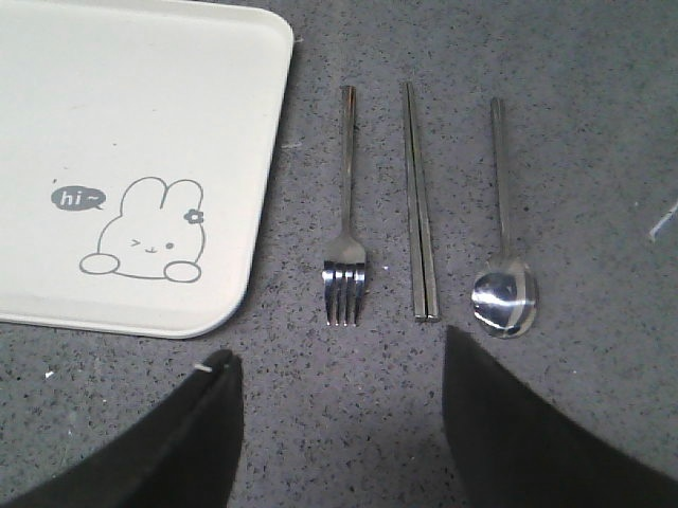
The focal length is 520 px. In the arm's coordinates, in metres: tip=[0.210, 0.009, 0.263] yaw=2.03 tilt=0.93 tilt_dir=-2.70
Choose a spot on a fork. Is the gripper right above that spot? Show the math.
Fork: at (348, 218)
Where the gripper would land: (341, 487)
Error right in the image ≈ 0.006 m
Error up in the image ≈ 0.150 m
Image right, in the arm's axes = (cos(yaw), sin(yaw)) = (cos(2.03), sin(2.03)) = (-0.443, 0.896)
Image up, in the arm's axes = (-sin(yaw), cos(yaw)) = (-0.896, -0.443)
Move = error right * image right + error up * image up = 0.006 * (-0.443, 0.896) + 0.150 * (-0.896, -0.443) = (-0.137, -0.061) m
New position = tip + move = (0.210, 0.009) + (-0.137, -0.061) = (0.073, -0.052) m
Length of the move = sqrt((-0.137)^2 + (-0.061)^2) = 0.150 m
Lined up (within 0.02 m)? 0.150 >= 0.02, so no
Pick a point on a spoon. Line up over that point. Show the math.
Spoon: at (504, 265)
Where the gripper would land: (341, 487)
Error right in the image ≈ 0.099 m
Error up in the image ≈ 0.119 m
Image right, in the arm's axes = (cos(yaw), sin(yaw)) = (cos(2.03), sin(2.03)) = (-0.443, 0.896)
Image up, in the arm's axes = (-sin(yaw), cos(yaw)) = (-0.896, -0.443)
Move = error right * image right + error up * image up = 0.099 * (-0.443, 0.896) + 0.119 * (-0.896, -0.443) = (-0.150, 0.036) m
New position = tip + move = (0.210, 0.009) + (-0.150, 0.036) = (0.060, 0.045) m
Length of the move = sqrt((-0.150)^2 + 0.036^2) = 0.154 m
Already lined up (within 0.02 m)? 0.154 >= 0.02, so no
